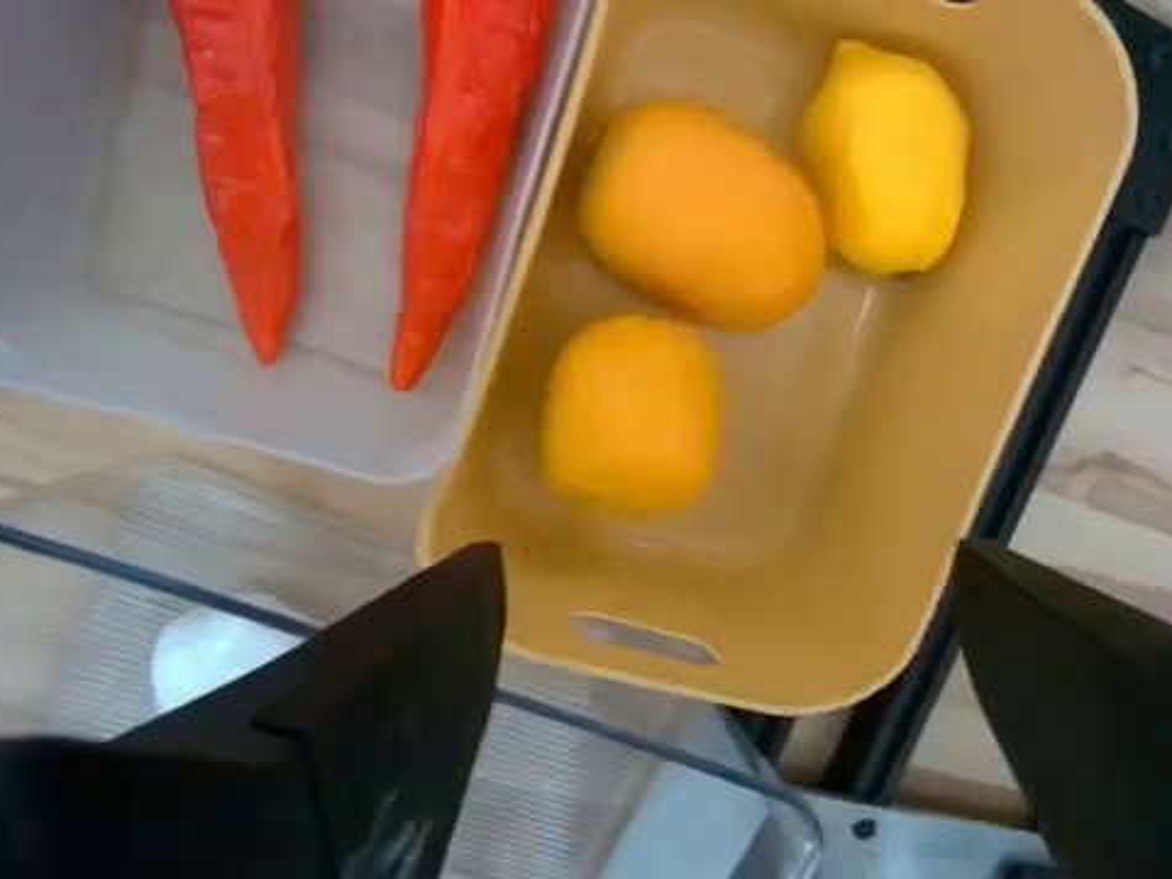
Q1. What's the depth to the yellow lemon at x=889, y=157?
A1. The depth is 0.229 meters.

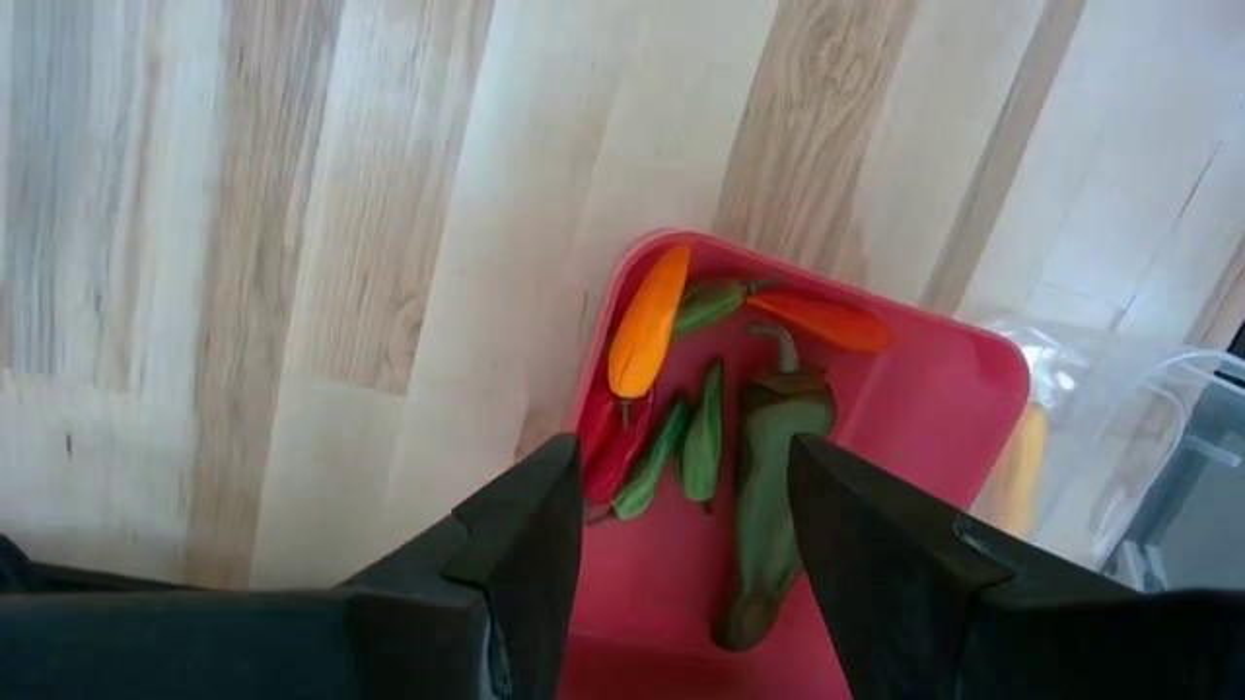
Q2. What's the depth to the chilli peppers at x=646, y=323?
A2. The depth is 0.207 meters.

